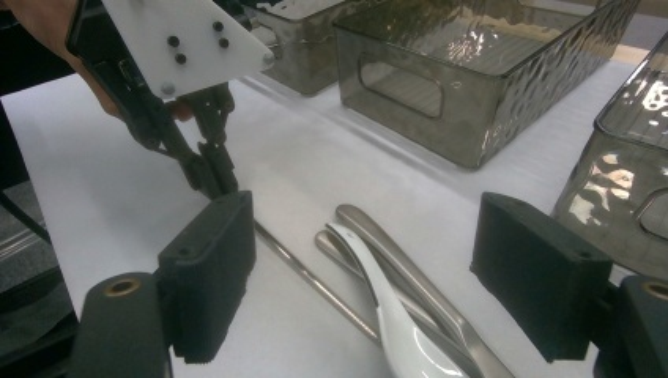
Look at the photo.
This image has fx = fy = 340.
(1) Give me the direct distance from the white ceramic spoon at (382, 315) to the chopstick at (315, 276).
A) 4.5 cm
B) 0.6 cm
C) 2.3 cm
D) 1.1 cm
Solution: A
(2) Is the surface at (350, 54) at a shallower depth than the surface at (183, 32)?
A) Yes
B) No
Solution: B
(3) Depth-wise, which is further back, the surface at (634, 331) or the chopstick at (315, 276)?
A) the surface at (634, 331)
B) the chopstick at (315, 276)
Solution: B
